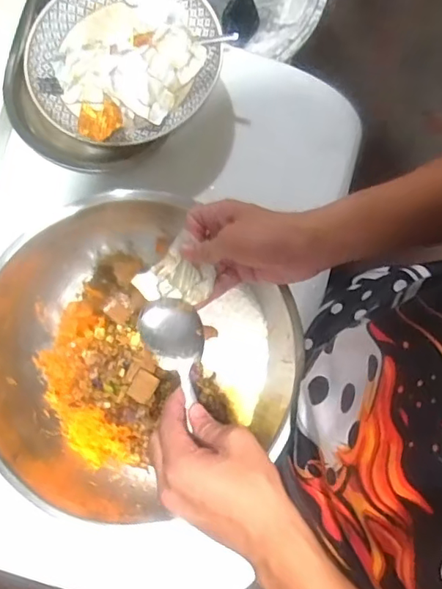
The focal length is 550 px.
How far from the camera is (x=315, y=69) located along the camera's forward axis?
149.3 cm

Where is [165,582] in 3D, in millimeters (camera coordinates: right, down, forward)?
(-59, 297, 560)

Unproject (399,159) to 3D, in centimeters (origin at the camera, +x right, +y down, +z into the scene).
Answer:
(47.3, -36.3, 152.2)

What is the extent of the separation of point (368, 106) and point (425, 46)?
22.7cm

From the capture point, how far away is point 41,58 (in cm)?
62.3

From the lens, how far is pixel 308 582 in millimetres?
360

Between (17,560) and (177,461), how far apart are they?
28.6 centimetres

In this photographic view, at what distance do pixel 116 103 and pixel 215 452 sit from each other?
15.85 inches

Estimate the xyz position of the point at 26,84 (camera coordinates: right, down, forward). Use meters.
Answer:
(-0.224, -0.240, 0.612)

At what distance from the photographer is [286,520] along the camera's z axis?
37.8 cm

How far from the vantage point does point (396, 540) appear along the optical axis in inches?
13.64

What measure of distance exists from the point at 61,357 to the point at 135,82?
0.311 meters

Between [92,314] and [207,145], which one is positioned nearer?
[92,314]

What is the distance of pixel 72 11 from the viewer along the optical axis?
638 mm

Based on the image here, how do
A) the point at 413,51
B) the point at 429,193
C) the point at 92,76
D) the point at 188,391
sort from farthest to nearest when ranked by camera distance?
the point at 413,51 > the point at 92,76 > the point at 188,391 > the point at 429,193

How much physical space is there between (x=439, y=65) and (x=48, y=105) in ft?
4.186

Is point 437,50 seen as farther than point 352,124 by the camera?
Yes

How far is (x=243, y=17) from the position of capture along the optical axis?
84.2 cm

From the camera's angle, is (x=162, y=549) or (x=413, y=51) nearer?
(x=162, y=549)

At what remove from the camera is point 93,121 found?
61.0cm

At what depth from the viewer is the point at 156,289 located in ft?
1.608

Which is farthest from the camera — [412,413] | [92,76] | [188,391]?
[92,76]

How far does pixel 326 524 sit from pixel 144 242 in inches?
12.72
